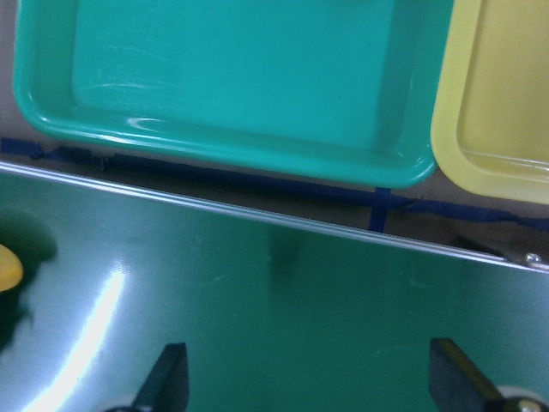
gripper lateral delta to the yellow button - Left by 13.7 centimetres
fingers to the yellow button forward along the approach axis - 2.9 centimetres
